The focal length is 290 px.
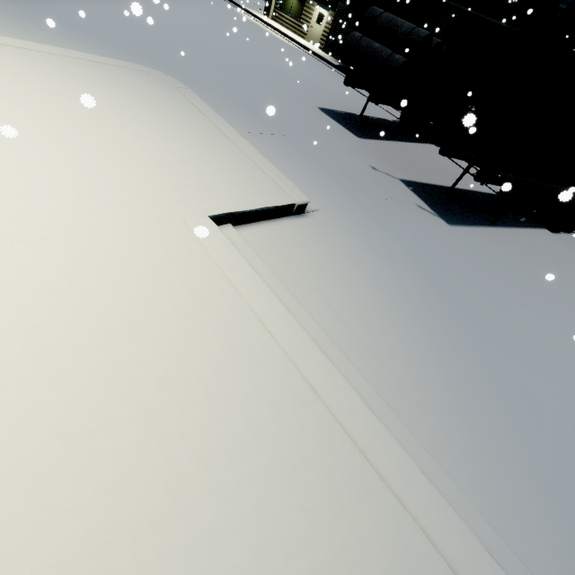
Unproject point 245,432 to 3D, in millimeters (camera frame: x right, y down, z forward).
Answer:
(-314, 1091, 2162)

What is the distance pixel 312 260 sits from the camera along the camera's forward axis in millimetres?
4340

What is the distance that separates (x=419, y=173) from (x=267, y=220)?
7510mm

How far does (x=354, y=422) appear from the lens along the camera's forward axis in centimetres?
249

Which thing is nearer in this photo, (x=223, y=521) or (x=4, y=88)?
(x=223, y=521)

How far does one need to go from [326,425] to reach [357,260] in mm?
2955

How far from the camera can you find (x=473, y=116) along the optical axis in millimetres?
4043

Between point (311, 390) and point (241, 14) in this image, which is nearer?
point (311, 390)

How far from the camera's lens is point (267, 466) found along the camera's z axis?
2.06 m

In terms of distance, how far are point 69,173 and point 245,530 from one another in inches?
156

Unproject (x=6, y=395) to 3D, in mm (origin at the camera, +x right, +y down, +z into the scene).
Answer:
(-1772, 683, 1814)

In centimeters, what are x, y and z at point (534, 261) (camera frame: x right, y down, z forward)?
(675, -70, 787)

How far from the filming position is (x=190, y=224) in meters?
3.47

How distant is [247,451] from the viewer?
2084 millimetres

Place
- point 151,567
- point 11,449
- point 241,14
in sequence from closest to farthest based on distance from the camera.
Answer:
point 151,567 < point 11,449 < point 241,14

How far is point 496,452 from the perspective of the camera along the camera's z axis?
3193 millimetres

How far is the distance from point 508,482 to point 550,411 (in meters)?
1.70

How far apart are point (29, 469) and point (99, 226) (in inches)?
86.7

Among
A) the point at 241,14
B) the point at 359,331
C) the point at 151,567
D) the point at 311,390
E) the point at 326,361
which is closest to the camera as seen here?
the point at 151,567

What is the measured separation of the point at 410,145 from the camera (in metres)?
12.3

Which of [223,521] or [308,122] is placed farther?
[308,122]

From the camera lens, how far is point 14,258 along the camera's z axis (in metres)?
2.43

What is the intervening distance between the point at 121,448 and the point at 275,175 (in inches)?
178
